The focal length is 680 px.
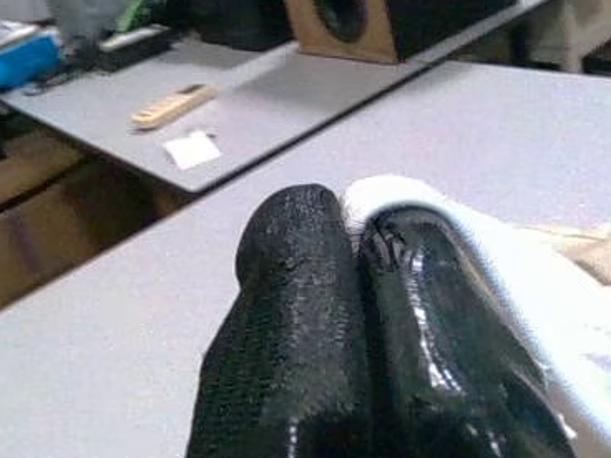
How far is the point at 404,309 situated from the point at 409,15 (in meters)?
0.848

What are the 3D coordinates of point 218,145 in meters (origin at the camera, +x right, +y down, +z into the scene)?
(-0.104, -0.102, 0.806)

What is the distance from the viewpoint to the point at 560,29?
1.040m

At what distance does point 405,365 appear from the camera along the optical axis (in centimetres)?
6.4

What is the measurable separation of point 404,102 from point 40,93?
0.799m

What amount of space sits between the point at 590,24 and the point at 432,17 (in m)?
0.339

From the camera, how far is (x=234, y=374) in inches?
2.57

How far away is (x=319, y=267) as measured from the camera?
0.074 metres

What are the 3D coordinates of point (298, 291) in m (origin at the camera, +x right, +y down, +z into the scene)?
(-0.001, 0.006, 0.070)

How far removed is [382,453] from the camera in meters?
0.065

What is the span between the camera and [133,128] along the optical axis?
3.078 ft

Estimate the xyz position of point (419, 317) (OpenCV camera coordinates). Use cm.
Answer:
(1.1, 0.8, 6.7)

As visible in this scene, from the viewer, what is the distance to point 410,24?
0.863 metres

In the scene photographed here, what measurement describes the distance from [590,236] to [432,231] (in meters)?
0.284

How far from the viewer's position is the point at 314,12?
964 mm

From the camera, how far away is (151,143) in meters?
0.866
